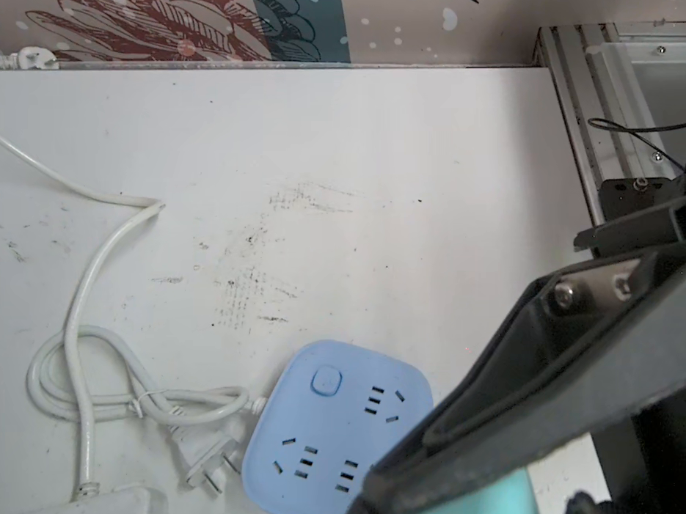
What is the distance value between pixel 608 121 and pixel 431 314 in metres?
0.256

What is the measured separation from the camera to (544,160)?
1.388 feet

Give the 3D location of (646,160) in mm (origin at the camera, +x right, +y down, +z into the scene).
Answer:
(278, -83, 401)

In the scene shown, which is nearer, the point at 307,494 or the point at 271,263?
the point at 307,494

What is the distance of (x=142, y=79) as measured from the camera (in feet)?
1.734

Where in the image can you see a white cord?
[91, 273]

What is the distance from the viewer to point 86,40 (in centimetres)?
59.4

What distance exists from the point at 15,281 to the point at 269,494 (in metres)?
0.255

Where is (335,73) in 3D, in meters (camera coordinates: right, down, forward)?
(-0.003, -0.173, 0.508)

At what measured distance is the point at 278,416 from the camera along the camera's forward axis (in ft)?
1.053

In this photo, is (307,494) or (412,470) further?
(307,494)

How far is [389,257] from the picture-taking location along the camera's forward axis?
1.304 feet

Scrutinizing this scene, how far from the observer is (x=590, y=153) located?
413 mm

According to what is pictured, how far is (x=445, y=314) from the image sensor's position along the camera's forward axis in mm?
367

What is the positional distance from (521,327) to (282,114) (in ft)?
1.328

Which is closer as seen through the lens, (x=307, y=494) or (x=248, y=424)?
(x=307, y=494)

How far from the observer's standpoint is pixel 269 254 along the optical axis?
41.4 centimetres

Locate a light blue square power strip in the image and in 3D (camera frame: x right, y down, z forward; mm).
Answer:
(333, 435), at (-2, 98, 309)

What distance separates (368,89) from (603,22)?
0.931ft
